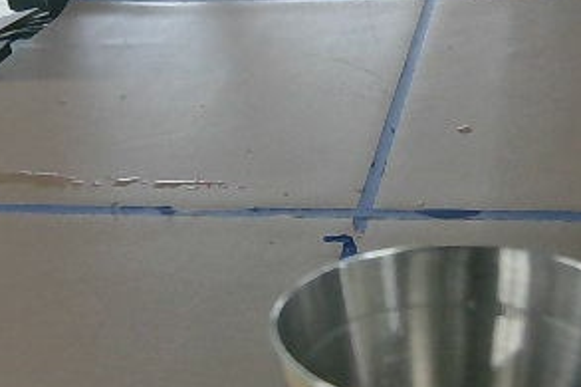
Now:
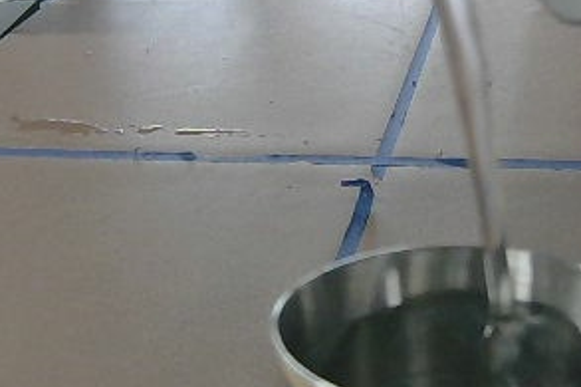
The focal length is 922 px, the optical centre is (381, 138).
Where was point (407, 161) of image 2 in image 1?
[389, 213]
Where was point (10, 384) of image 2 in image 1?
out of view
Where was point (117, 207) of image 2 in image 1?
[96, 266]
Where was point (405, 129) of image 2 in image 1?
[385, 179]
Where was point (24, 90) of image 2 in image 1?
out of view
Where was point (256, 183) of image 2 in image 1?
[237, 238]
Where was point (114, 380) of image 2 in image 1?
out of view
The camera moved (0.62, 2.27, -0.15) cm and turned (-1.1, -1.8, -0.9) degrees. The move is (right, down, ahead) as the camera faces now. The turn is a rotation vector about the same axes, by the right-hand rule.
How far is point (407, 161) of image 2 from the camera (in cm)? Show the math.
Same point in image 1: (389, 213)
Lens distortion: small
Corrected for the turn = (389, 213) rotated by (1.1, 1.8, 0.9) degrees = (417, 196)
Parallax in y = 196 − 161 = 35 px
Pixels from centre = 196 − 138 = 58 px
Depth = (focal length × move down − pixels from centre × move ahead) ÷ parallax = (922 × 2.27 − 58 × (-0.15)) ÷ 35 = (2092.94 − (-8.7)) ÷ 35 = 2101.64 ÷ 35 = 60.0 cm
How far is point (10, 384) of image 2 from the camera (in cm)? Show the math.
Same point in image 1: out of view, so can't triangulate
Estimated depth ≈ 45.1 cm
